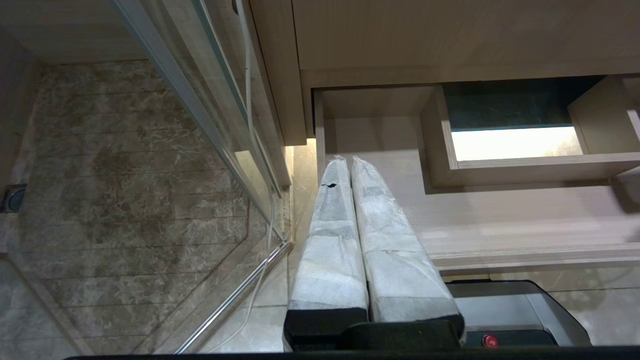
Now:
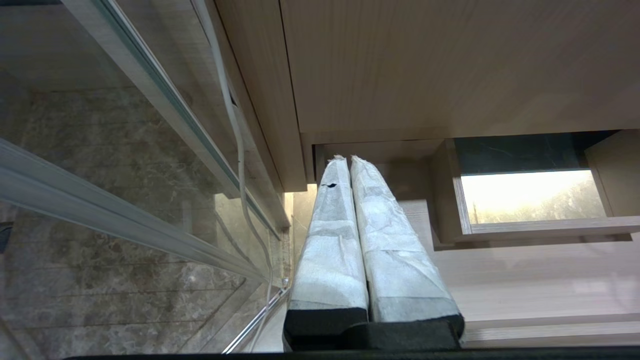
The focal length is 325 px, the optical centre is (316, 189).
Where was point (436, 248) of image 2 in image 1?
[427, 192]
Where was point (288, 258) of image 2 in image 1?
[288, 214]
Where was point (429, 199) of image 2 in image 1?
[421, 149]
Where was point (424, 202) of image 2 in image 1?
[416, 151]
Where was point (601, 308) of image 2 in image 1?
[580, 245]
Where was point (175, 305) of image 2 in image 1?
[181, 258]
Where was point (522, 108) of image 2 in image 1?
[502, 44]
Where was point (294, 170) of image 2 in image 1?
[295, 122]
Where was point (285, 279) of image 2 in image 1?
[285, 233]
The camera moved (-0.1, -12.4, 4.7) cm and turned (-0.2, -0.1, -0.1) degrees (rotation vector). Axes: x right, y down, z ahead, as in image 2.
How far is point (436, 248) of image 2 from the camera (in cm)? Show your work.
Match in image 1: (427, 192)
Lens distortion: small
Without the rotation = (427, 192) rotated by (0.2, 0.1, 0.1) degrees = (428, 191)
Parallax in y = 191 - 248 = -57 px
Pixels from centre = 191 - 189 = 2 px
Depth = (focal length × move down - pixels from centre × move ahead) / parallax = (325 × (-12.4) - 2 × 4.7) / (-57) = (-4030 - 9.4) / (-57) = -4039.4 / (-57) = 70.9 cm
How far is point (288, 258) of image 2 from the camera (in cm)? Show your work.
Match in image 1: (288, 214)
Lens distortion: small
Without the rotation = (288, 214) rotated by (0.2, 0.1, 0.1) degrees = (289, 213)
Parallax in y = 213 - 258 = -45 px
Pixels from centre = 213 - 189 = 24 px
Depth = (focal length × move down - pixels from centre × move ahead) / parallax = (325 × (-12.4) - 24 × 4.7) / (-45) = (-4030 - 112.8) / (-45) = -4142.8 / (-45) = 92.1 cm
